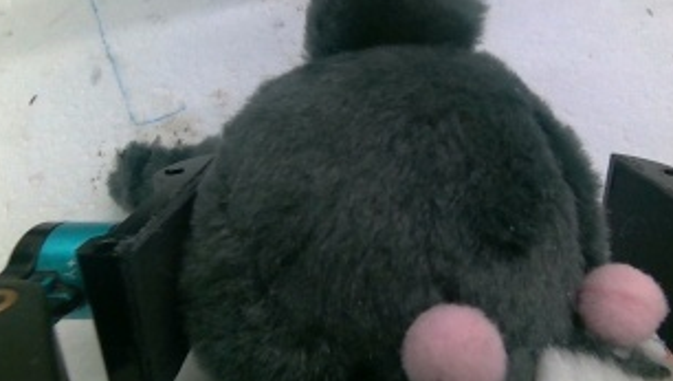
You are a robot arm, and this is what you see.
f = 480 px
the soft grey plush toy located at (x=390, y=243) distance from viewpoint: 62 mm
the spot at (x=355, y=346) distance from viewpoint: 62 mm
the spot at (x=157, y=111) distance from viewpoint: 128 mm
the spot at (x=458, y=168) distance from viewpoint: 64 mm
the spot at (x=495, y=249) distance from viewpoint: 61 mm
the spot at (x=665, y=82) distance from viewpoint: 124 mm
